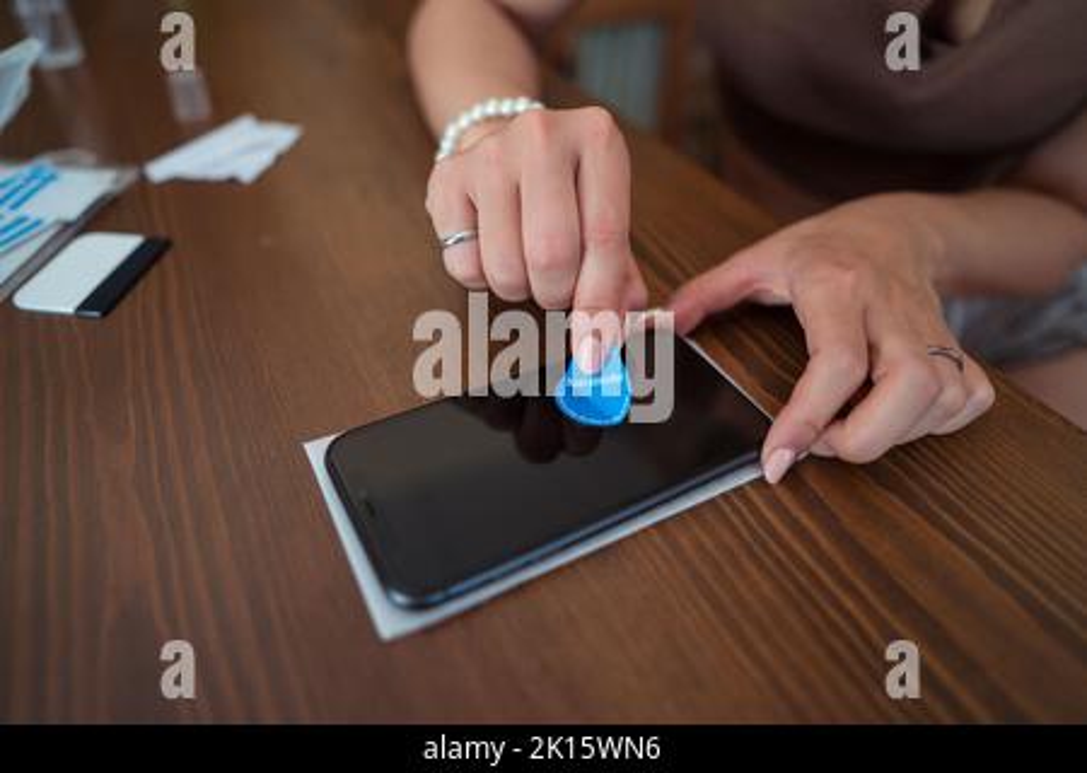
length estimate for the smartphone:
131 millimetres
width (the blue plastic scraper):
25 millimetres
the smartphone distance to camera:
266 millimetres
